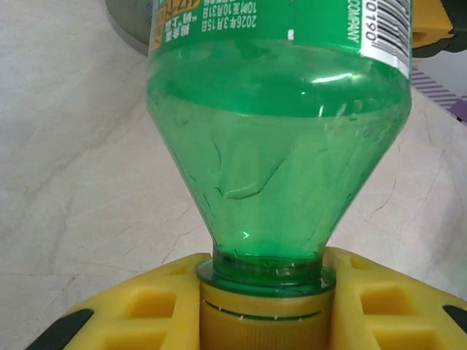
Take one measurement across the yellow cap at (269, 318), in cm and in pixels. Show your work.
True size ≈ 2.4 cm
Edge pixels: (200, 316), (329, 320)
Size in the image = sqrt((329 - 200)^2 + (320 - 316)^2) = 129 px
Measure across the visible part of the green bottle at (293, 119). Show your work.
True size ≈ 4.9 cm
Edge pixels: (153, 119), (405, 120)
Size in the image = sqrt((405 - 153)^2 + (120 - 119)^2) = 252 px
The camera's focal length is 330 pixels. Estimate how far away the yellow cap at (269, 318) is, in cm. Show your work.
Distance from the camera = focal length * true size / size in the image = 330 * 2.4 / 129 = 6.1 cm
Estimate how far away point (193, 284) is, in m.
0.072
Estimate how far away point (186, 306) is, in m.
0.064
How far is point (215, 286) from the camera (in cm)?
6.9
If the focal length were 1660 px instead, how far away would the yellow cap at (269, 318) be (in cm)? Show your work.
Distance from the camera = focal length * true size / size in the image = 1660 * 2.4 / 129 = 30.9 cm
